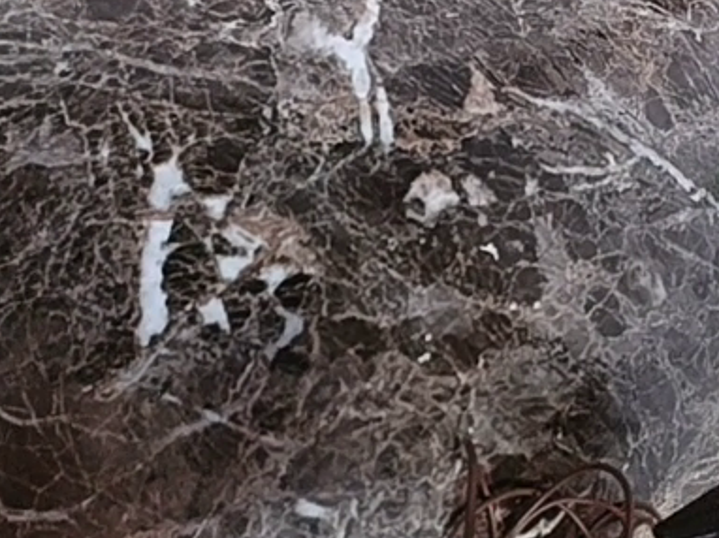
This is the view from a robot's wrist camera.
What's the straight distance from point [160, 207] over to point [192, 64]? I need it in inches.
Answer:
about 1.3 in
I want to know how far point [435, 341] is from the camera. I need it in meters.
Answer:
about 0.159 m
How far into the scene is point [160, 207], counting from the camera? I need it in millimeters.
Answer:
about 132 mm
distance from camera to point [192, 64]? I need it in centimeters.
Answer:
about 13.9 cm
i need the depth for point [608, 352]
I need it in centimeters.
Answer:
about 18.7 cm
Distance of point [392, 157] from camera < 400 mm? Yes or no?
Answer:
yes
